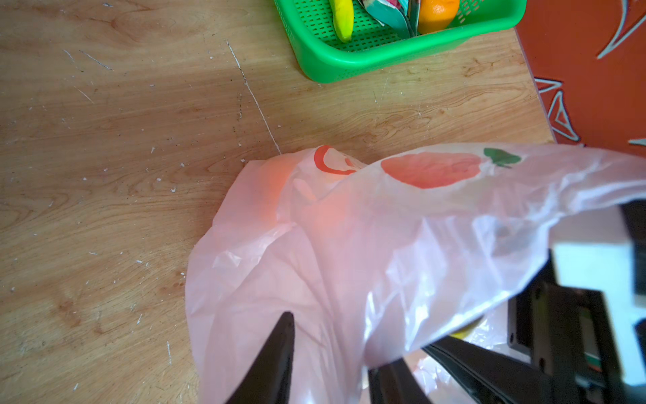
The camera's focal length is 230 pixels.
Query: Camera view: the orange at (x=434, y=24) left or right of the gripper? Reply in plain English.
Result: Pretty sure it's right.
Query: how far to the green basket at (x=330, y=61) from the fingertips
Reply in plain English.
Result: Close to 21.6 cm.
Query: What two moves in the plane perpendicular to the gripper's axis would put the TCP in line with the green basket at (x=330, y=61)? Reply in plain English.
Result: Go 0.5 cm right and 9.9 cm up.
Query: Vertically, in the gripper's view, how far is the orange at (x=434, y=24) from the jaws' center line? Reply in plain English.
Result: It's 15.3 cm up.
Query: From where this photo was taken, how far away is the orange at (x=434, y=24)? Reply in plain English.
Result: Roughly 35.0 cm.
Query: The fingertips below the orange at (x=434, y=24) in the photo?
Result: Yes.
